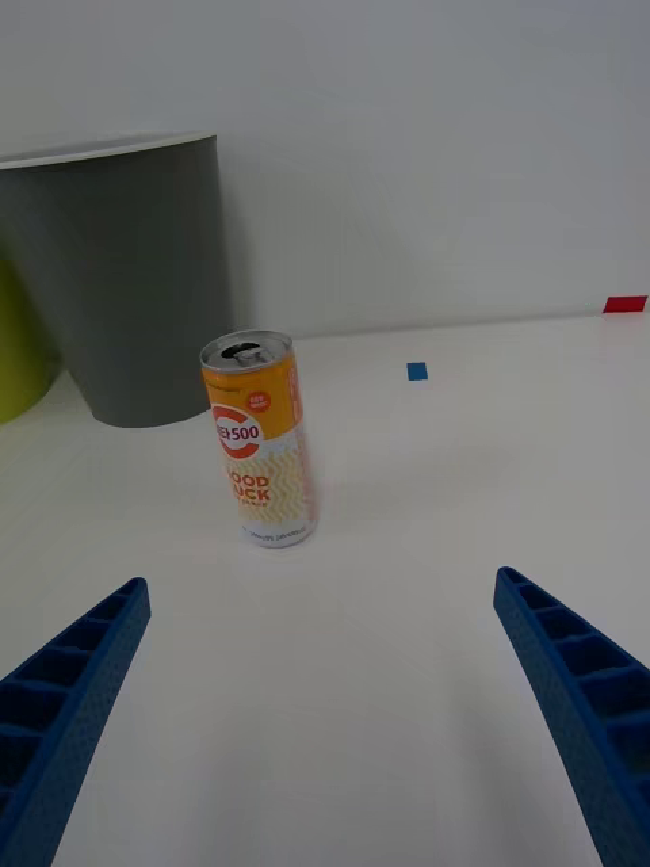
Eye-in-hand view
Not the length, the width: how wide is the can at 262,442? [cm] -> About 4.8 cm.
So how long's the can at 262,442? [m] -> About 0.137 m.
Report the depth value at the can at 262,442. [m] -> About 0.297 m.
